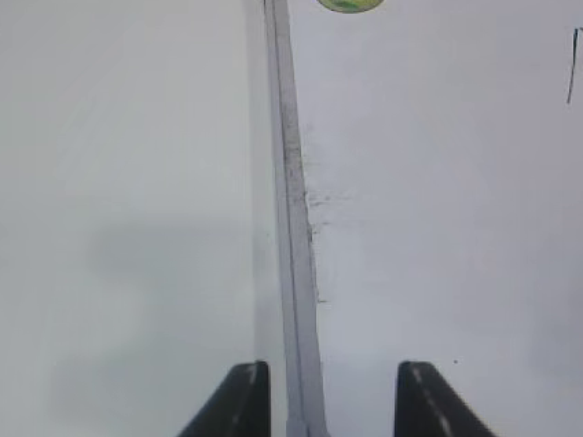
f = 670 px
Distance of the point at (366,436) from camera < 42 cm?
yes
